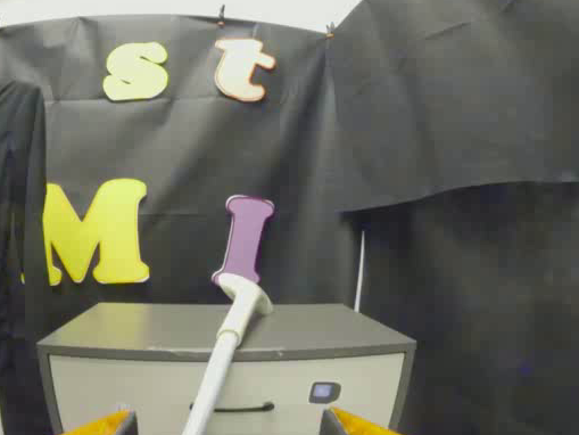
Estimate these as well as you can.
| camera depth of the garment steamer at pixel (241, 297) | 54.4 centimeters |
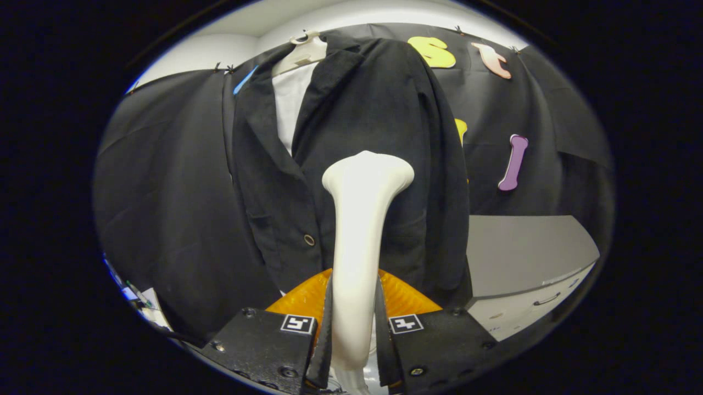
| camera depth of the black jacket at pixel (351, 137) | 22.3 centimeters |
